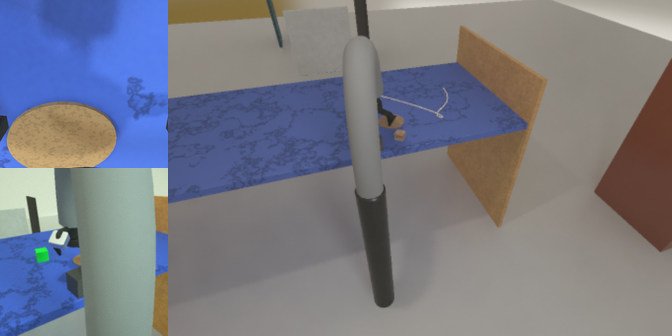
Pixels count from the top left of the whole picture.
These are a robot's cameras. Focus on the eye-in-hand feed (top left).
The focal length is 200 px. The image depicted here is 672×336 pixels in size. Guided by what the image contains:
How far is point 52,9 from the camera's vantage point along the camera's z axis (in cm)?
12.1

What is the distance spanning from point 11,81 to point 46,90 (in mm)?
27

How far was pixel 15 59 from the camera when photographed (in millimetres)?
139

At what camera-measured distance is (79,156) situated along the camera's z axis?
0.675 ft

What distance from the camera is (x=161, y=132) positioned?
199 mm

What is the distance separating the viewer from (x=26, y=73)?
5.77 inches

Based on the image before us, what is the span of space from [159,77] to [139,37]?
0.04 meters

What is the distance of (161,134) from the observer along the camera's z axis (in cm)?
20.1

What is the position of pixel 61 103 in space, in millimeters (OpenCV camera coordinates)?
(-18, 15, 163)

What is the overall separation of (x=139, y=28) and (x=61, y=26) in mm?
51

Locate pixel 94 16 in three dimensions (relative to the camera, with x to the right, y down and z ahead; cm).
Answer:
(0.6, -4.2, 12.6)

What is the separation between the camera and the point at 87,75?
0.499 ft

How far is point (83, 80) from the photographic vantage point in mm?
154
